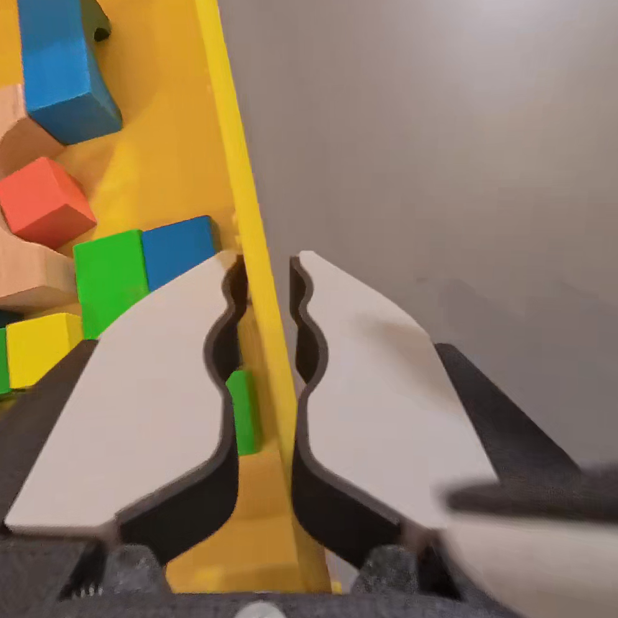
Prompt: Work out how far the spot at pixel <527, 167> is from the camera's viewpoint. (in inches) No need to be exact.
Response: 8 in.

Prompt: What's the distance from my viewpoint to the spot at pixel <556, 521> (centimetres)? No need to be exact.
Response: 5 cm.

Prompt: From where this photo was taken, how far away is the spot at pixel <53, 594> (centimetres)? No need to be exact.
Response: 6 cm.

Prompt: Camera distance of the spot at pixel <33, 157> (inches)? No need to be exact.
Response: 8 in.

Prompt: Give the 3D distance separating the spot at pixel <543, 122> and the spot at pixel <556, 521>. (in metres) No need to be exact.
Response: 0.19 m.

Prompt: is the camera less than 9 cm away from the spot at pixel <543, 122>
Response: No.

